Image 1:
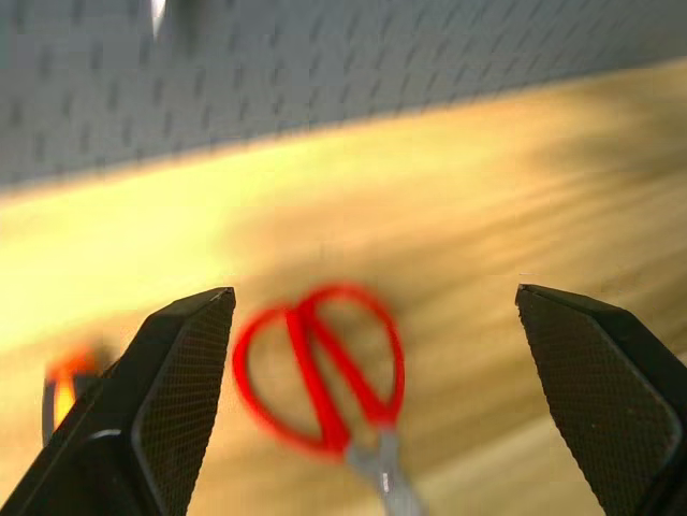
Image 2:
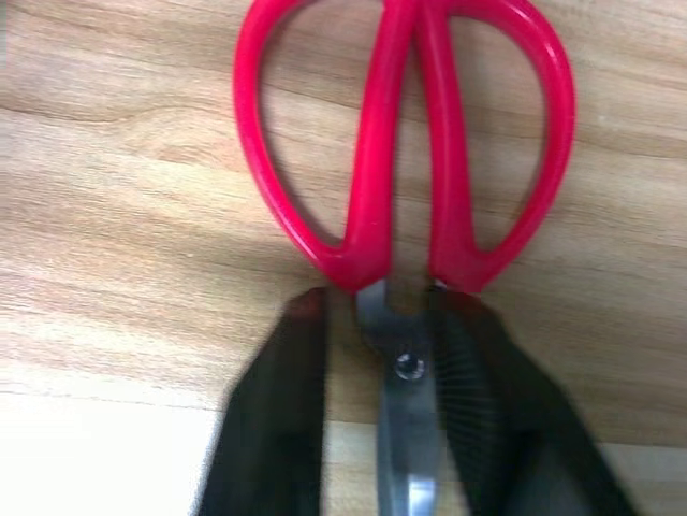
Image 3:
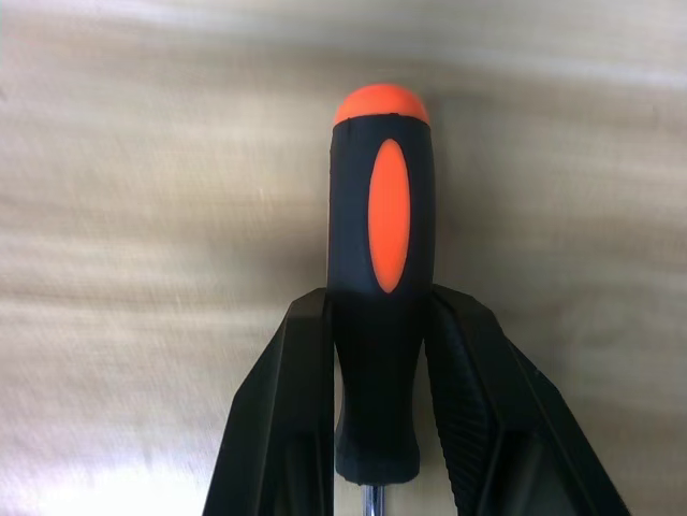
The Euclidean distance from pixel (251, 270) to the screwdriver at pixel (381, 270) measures 39 millimeters.
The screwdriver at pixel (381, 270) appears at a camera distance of 84 millimeters.
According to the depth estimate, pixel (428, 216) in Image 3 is 88 millimeters from the camera.
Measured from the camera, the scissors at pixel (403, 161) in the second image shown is 106 millimeters away.
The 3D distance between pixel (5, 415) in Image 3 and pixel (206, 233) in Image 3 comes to 64 millimeters.
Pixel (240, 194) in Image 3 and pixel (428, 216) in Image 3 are 49 millimeters apart.
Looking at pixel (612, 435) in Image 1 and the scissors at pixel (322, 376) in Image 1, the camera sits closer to pixel (612, 435) in Image 1.
